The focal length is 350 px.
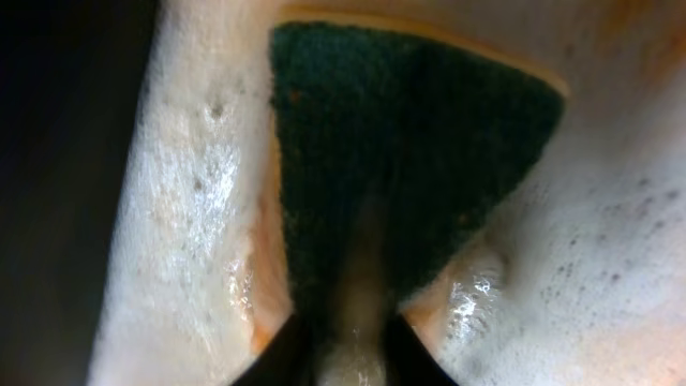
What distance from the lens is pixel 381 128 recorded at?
7.3cm

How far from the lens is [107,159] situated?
3.20 inches

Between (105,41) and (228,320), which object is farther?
(228,320)

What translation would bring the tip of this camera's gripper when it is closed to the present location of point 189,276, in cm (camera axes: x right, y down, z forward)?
(-4.5, -1.0, 0.6)

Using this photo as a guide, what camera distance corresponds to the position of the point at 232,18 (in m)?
0.072

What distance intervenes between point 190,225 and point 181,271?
16mm

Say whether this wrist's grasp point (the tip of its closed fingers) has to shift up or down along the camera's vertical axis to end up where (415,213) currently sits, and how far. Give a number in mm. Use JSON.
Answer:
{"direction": "up", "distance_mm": 29}

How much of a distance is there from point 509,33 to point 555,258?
0.059 meters

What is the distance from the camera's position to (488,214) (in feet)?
0.279

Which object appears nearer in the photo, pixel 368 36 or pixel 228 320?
pixel 368 36

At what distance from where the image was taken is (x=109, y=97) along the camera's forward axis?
75 millimetres

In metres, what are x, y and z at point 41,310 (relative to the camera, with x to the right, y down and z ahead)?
(-0.082, 0.031, 0.093)

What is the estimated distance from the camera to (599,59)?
0.240 feet

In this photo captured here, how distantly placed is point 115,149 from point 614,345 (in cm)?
14.5

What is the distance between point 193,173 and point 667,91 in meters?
0.111

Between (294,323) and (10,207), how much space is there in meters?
0.068

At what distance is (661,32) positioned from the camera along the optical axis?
70 millimetres

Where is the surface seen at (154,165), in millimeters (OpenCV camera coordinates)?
(-48, -7, 87)

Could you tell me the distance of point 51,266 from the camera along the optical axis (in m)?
0.088

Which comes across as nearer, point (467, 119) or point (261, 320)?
point (467, 119)

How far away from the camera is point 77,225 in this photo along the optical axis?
0.281ft

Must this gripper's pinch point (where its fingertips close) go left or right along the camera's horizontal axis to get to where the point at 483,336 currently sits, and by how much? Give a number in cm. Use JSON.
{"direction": "right", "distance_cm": 4.2}

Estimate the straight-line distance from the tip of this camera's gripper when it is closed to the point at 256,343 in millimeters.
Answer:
28

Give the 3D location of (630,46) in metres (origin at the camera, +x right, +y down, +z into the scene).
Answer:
(0.059, -0.031, 0.072)

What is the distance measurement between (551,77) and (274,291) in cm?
8.2
